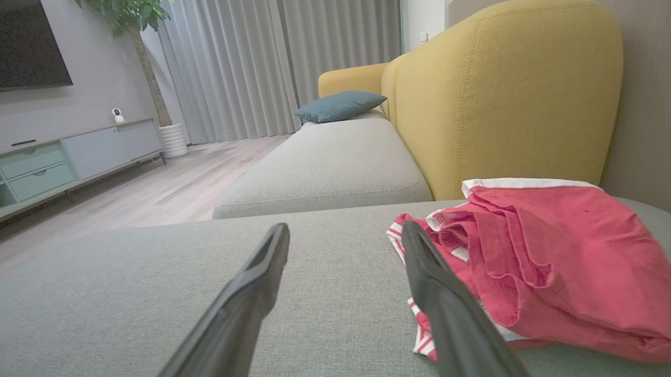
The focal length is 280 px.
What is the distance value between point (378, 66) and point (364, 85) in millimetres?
240

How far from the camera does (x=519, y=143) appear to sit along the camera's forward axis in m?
0.519

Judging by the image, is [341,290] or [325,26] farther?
[325,26]

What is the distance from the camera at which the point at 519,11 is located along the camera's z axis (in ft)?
1.570

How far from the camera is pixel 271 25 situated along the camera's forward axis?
361.1cm

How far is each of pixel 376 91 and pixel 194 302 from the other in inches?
110.69

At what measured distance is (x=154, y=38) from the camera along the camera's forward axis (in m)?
3.524

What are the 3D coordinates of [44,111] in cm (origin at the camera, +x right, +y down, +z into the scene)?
(-226.3, -60.3, 216.2)

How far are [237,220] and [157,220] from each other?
137.7 centimetres

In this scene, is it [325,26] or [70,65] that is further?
[325,26]

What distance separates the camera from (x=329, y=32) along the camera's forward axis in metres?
3.600

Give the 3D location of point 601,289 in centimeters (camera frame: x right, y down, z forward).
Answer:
(18.7, 7.0, 18.1)

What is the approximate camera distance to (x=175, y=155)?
11.005ft

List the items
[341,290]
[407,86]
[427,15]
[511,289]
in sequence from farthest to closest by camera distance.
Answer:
1. [427,15]
2. [407,86]
3. [341,290]
4. [511,289]

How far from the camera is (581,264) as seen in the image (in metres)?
0.199

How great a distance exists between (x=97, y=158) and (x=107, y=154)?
0.354ft

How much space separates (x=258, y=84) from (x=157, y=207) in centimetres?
253.8

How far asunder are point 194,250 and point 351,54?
3733mm

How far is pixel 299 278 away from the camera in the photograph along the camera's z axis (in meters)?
0.299

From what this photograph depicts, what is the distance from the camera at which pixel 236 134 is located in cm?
411.0

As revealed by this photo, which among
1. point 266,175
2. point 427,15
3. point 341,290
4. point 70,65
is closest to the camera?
point 341,290

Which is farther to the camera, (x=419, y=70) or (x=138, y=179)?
(x=138, y=179)

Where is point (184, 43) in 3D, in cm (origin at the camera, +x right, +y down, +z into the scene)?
(-194.2, -187.1, 373.1)
